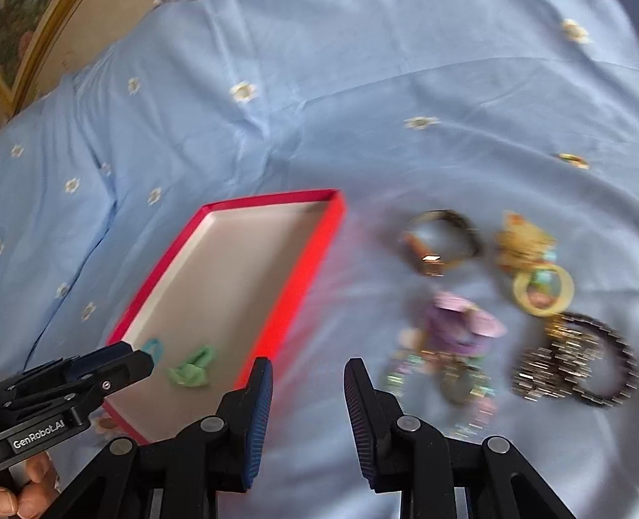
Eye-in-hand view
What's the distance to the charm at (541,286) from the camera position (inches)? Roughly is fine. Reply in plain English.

I'd say 6 inches.

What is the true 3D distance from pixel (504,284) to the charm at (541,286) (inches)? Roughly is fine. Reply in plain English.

Around 1 inch, point to point.

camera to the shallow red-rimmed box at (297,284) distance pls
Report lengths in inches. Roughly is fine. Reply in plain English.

10 inches or so.

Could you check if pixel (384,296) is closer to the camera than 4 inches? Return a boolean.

False

